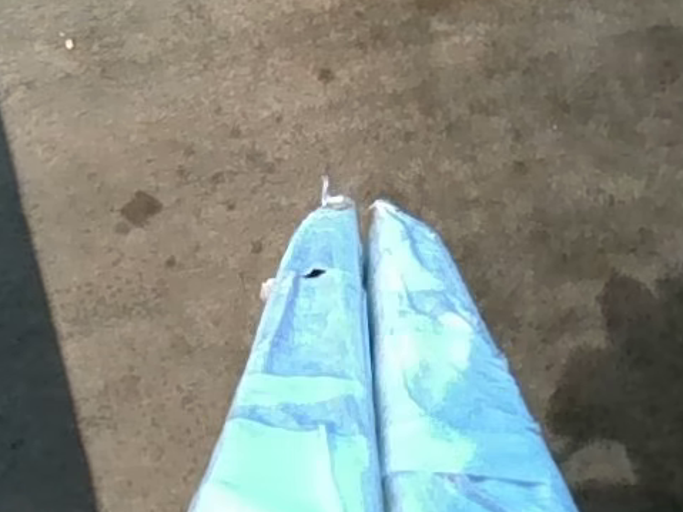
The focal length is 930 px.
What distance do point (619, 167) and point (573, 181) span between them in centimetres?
2.9

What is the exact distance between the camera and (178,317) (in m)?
0.57

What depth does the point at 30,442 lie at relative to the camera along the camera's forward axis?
1.855 feet

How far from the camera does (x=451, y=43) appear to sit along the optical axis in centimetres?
56.9

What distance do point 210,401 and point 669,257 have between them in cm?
29.5

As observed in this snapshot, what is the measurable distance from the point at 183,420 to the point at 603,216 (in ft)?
0.94

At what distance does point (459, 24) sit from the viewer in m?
0.57

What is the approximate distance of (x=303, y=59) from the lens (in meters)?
0.57

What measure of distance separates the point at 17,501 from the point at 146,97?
0.27 metres

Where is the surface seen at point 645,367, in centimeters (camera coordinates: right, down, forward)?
(18.4, 6.9, 57.8)

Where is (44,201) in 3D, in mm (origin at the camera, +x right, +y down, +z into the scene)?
(-185, -33, 562)

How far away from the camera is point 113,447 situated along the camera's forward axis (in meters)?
0.57

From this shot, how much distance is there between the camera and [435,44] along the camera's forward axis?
56.9 cm

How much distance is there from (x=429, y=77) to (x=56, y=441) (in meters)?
0.32

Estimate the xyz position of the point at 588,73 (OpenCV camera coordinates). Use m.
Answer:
(0.147, -0.110, 0.573)

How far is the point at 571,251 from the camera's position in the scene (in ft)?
1.89

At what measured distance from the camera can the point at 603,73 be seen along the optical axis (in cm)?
57.3
